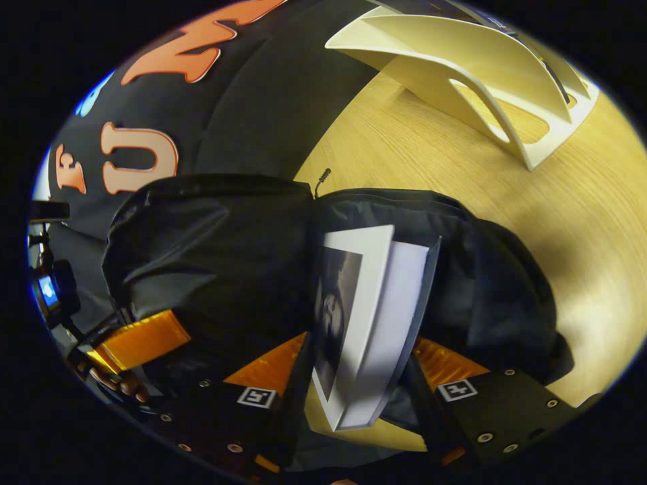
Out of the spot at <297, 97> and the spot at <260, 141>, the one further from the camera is the spot at <260, 141>.
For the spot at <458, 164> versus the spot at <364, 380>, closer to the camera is the spot at <364, 380>.
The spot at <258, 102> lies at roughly 39.6 cm from the camera.
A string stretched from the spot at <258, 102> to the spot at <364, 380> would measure 58.4 cm.
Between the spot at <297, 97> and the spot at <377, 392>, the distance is 59.6 cm.
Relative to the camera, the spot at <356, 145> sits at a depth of 37.1 cm.
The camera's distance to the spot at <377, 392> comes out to 8.7 cm.
